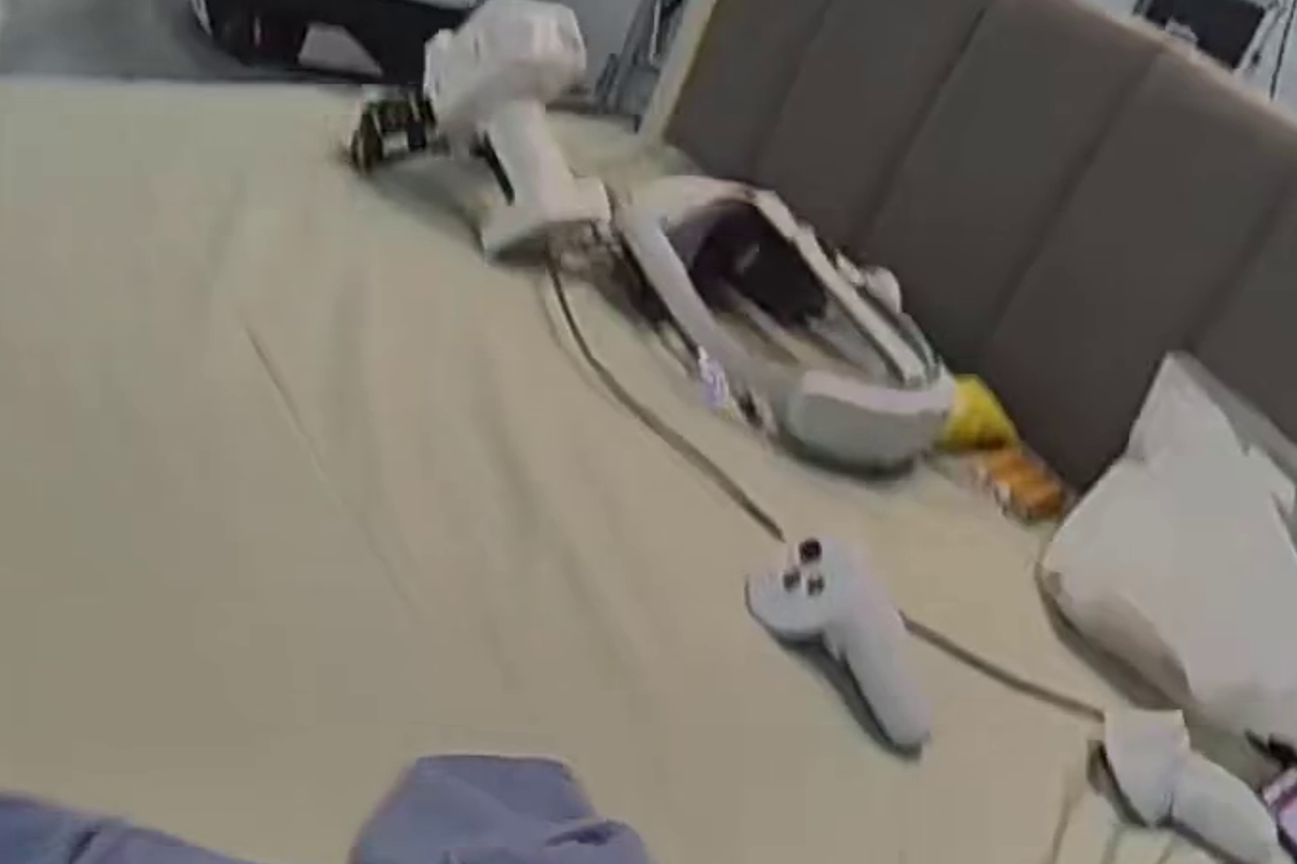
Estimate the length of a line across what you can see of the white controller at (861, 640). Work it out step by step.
True span: about 10.4 cm
Opposite edges: (775, 561), (924, 698)
Span in pixels = sqrt((924 - 775)^2 + (698 - 561)^2) = 202 px
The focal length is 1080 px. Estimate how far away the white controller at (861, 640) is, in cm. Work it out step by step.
Distance from the camera = focal length * true span / span in pixels = 1080 * 10.4 / 202 = 55.6 cm
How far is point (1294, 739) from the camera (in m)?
0.603
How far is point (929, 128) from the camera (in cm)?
88.9
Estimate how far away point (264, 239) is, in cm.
68.9
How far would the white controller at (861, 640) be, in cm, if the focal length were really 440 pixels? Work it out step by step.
Distance from the camera = focal length * true span / span in pixels = 440 * 10.4 / 202 = 22.7 cm
